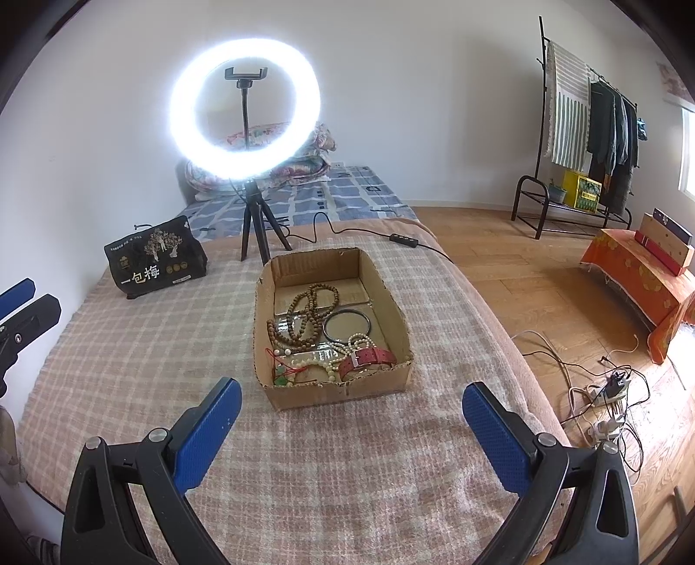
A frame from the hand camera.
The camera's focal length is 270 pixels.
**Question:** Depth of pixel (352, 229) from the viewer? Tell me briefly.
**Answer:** Relative to the camera, pixel (352, 229) sits at a depth of 66.2 cm.

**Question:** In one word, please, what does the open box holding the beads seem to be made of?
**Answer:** Cardboard

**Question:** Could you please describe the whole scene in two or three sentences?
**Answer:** A bright room with white walls holds a covered surface with an open box of beads and bracelets, a dark printed bag and a lit ring light on a stand. Clothes hang from a black rack in the background, and there is a low table with an orange cloth on the right. Tangled cables lie on the floor, and black gripper jaws with blue pads show in the foreground.

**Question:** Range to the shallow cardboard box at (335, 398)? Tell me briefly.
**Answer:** The shallow cardboard box at (335, 398) is at a depth of 27.4 cm.

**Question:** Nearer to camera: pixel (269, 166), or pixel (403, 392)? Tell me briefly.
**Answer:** Pixel (269, 166) and pixel (403, 392) differ in depth, and the closer of them is pixel (403, 392).

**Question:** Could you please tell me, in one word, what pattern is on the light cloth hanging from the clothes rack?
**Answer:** Striped

